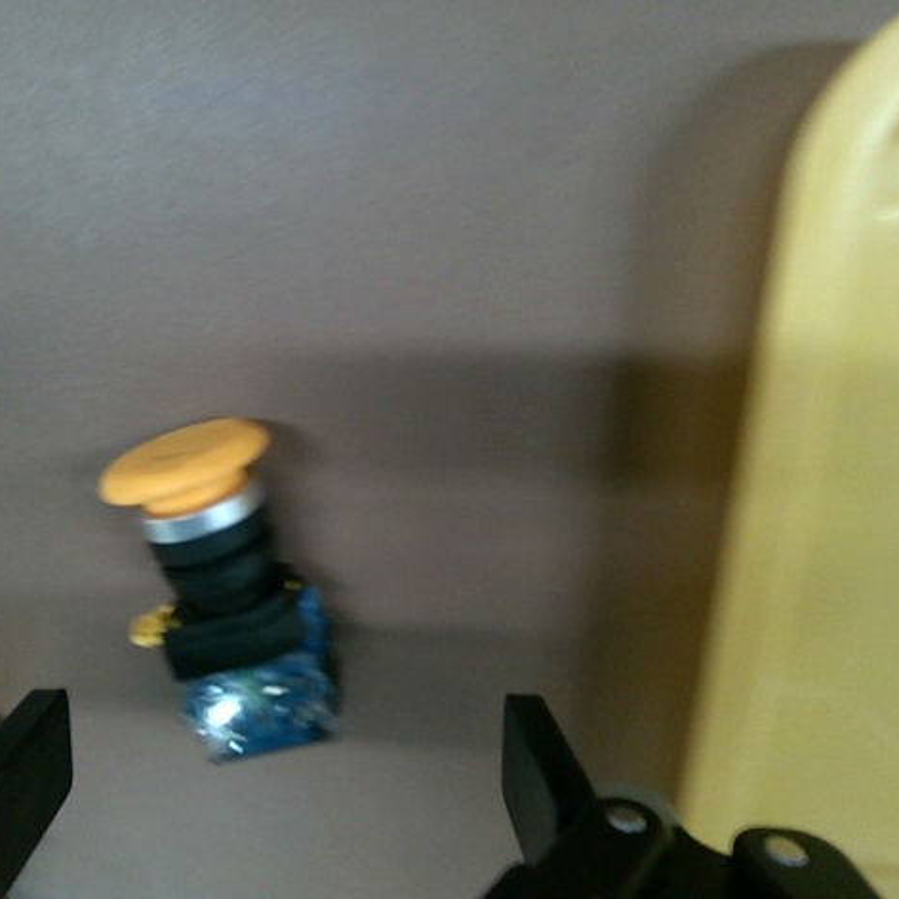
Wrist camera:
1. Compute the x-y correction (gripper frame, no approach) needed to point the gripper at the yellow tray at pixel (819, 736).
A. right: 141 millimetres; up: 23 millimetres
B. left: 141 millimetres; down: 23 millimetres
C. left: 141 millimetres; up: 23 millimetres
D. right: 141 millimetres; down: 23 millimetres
D
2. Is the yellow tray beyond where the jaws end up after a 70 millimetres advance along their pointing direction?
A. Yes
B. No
B
